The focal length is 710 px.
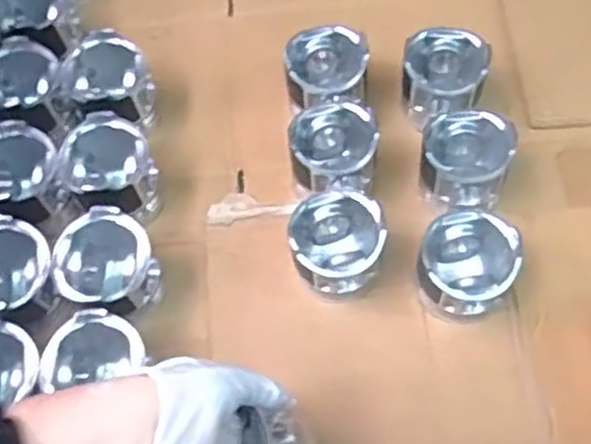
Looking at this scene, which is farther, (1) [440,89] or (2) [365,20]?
(2) [365,20]

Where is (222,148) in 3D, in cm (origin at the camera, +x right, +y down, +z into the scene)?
(-7.7, -7.8, 75.0)

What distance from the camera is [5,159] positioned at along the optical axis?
69.2 centimetres

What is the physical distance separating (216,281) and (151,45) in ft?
0.971

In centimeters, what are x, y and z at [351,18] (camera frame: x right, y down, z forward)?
(6.3, -23.0, 79.6)

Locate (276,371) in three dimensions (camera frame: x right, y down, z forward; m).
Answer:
(-0.017, 0.132, 0.626)

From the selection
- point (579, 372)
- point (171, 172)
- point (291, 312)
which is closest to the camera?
point (579, 372)

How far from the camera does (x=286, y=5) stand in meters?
0.816

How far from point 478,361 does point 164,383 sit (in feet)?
1.071

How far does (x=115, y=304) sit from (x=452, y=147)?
0.341 metres

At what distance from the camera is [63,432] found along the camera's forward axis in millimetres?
369

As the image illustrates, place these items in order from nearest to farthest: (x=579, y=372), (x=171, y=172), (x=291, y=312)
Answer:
1. (x=579, y=372)
2. (x=291, y=312)
3. (x=171, y=172)

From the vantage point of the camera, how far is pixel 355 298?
66.2cm

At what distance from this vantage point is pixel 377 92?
2.538 ft

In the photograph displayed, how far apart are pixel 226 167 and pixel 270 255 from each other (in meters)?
0.113

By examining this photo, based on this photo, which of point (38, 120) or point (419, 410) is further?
point (38, 120)

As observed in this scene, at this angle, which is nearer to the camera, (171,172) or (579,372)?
(579,372)

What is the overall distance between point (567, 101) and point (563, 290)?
22.3 centimetres

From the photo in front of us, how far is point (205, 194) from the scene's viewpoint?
722 mm

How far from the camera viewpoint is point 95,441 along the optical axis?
0.373m

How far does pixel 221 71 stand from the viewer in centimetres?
79.2

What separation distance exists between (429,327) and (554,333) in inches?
4.36

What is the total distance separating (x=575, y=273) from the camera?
2.085 feet
